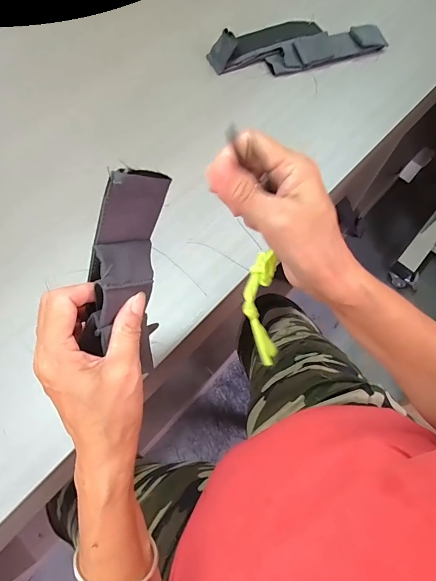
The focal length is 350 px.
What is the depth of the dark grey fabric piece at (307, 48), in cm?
55.3
